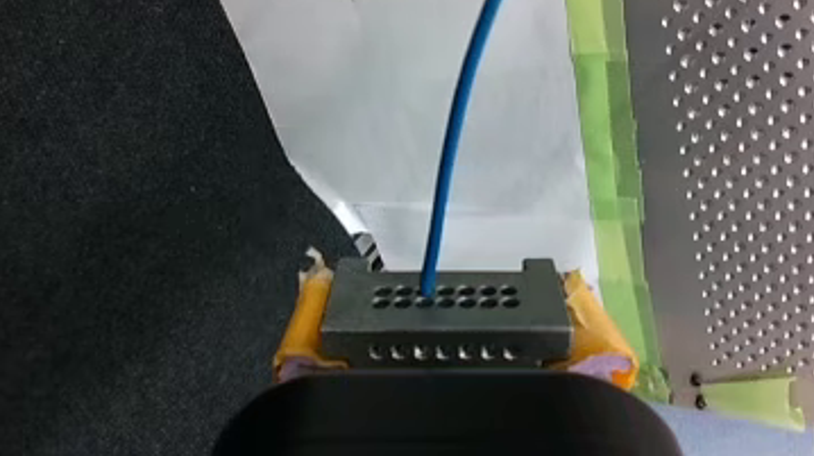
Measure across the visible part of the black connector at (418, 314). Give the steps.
Physical size ~ 4.0 cm
Endpoints: (325, 314), (565, 314)
Size in pixels = 565 - 325 = 240 px
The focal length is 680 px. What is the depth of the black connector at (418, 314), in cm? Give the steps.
Depth = focal length * physical size / size in pixels = 680 * 4.0 / 240 = 11.3 cm
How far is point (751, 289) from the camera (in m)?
0.555
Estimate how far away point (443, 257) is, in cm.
70.3
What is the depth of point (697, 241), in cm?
55.3
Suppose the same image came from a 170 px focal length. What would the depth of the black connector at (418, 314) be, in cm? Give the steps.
Depth = focal length * physical size / size in pixels = 170 * 4.0 / 240 = 2.8 cm
